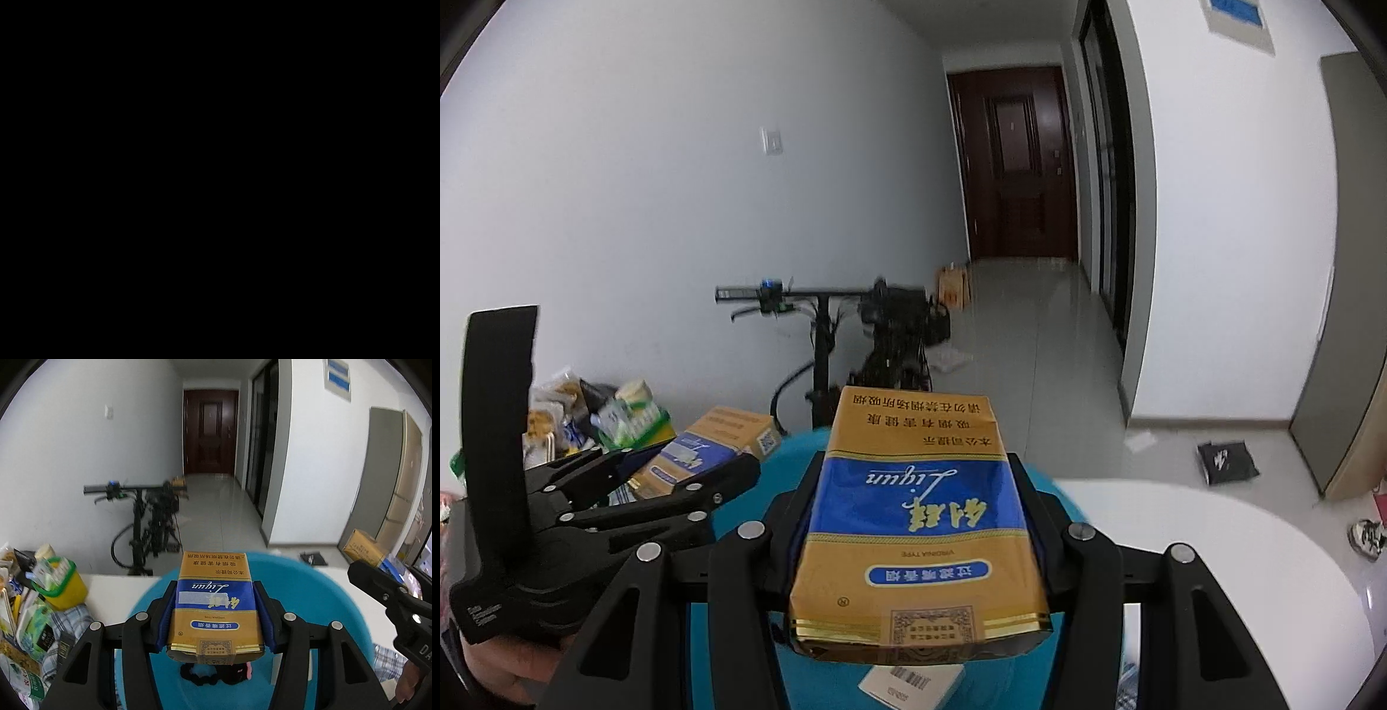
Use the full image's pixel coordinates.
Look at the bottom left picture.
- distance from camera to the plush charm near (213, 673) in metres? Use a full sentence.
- The plush charm near (213, 673) appears at a camera distance of 0.190 m.
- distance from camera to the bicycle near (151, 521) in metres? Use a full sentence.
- The bicycle near (151, 521) appears at a camera distance of 1.077 m.
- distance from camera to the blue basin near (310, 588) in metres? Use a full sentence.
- The blue basin near (310, 588) appears at a camera distance of 0.248 m.
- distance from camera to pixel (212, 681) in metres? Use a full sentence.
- Pixel (212, 681) appears at a camera distance of 0.177 m.
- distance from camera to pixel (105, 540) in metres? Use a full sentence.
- Pixel (105, 540) appears at a camera distance of 0.881 m.
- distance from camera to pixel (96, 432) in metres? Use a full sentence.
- Pixel (96, 432) appears at a camera distance of 0.608 m.
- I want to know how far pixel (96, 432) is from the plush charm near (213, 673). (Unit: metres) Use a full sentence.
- The estimated distance from the plush charm near (213, 673) to pixel (96, 432) is 1.151 m.
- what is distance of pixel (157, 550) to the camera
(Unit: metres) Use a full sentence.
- The estimated depth of pixel (157, 550) from the camera is 1.201 m.
